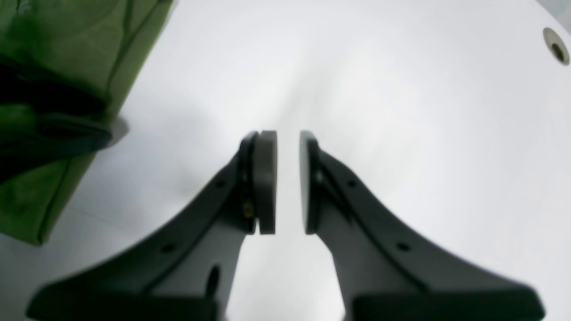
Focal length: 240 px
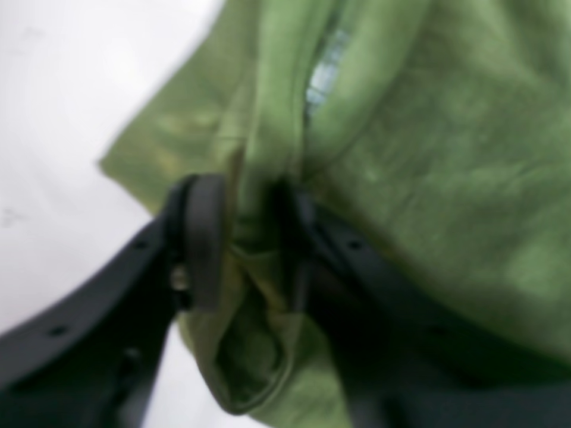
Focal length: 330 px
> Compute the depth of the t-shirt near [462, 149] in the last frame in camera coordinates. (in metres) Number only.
0.115
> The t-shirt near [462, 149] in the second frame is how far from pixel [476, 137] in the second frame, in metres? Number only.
0.006
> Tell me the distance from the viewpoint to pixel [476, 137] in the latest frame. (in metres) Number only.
0.114
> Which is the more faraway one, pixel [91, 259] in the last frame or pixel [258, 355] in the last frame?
pixel [91, 259] in the last frame
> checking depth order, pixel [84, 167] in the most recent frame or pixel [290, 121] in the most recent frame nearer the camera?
pixel [290, 121] in the most recent frame
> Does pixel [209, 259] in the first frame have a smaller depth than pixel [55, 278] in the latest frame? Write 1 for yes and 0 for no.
1
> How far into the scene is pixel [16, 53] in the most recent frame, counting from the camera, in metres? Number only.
0.187
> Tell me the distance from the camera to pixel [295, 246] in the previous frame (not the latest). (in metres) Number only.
0.210
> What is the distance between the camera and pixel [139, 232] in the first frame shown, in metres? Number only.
0.193
